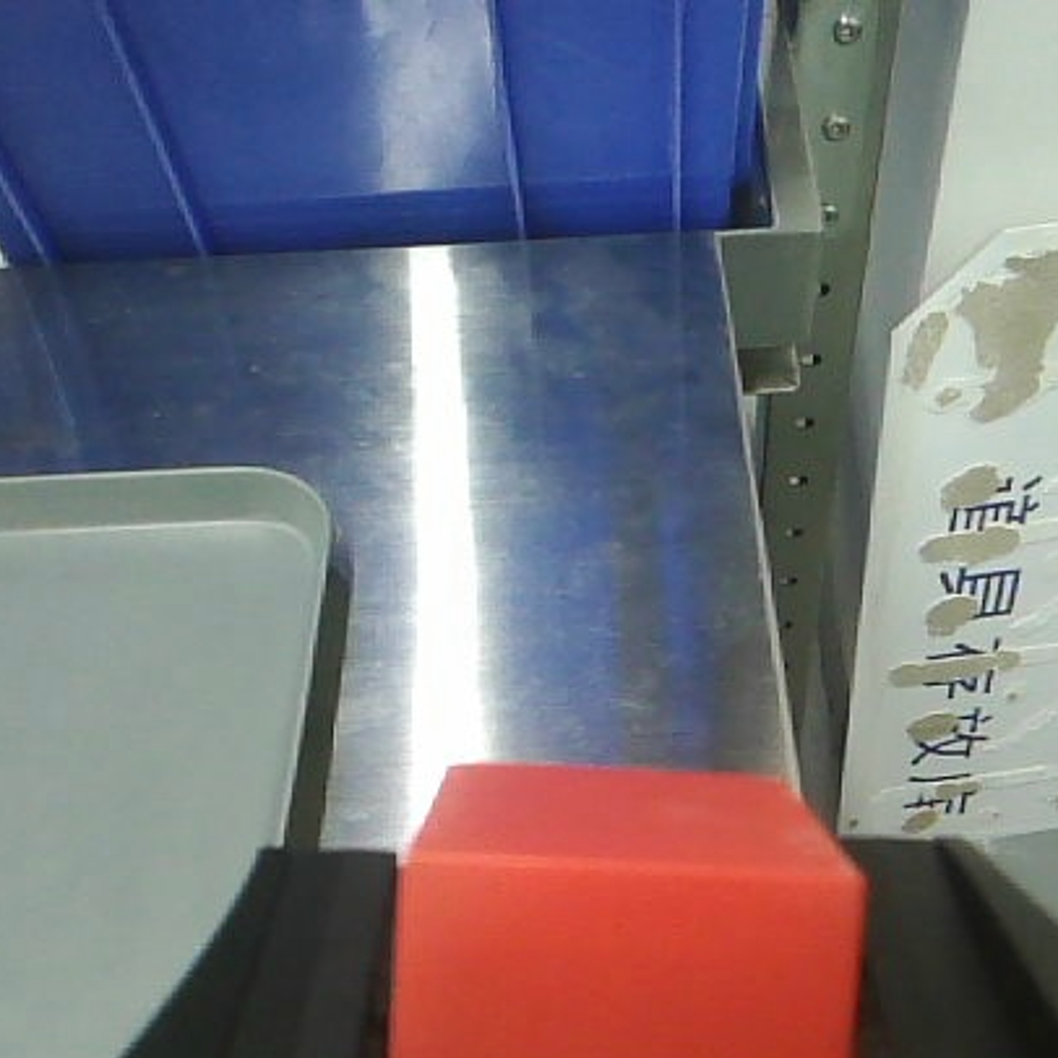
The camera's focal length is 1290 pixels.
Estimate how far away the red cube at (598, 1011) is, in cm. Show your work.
Actual size ≈ 3.1 cm
Edge pixels: (391, 1002), (857, 1023)
Size in pixels = √((857 - 391)² + (1023 - 1002)²) = 466 px
Distance from the camera = focal length × actual size / size in pixels = 1290 × 3.1 / 466 = 8.6 cm
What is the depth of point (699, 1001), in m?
0.084
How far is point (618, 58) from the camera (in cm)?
48.1
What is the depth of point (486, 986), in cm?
9.0
